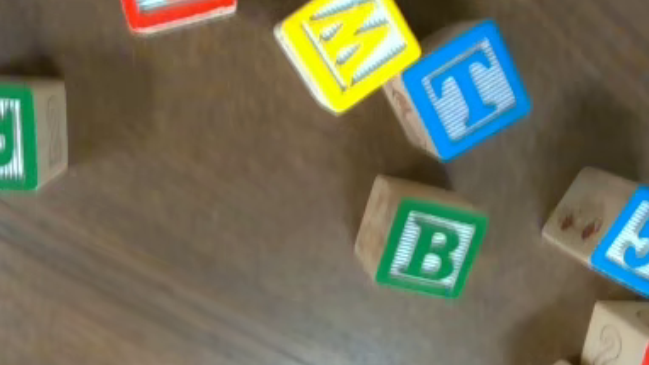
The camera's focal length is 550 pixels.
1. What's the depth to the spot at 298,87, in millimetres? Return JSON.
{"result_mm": 189}
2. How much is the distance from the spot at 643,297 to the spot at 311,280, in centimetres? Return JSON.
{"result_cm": 13.6}
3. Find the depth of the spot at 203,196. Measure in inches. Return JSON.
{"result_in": 7.6}
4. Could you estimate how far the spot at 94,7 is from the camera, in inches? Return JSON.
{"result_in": 6.8}
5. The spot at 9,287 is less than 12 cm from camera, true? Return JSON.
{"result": false}
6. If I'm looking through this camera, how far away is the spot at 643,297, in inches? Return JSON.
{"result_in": 9.0}
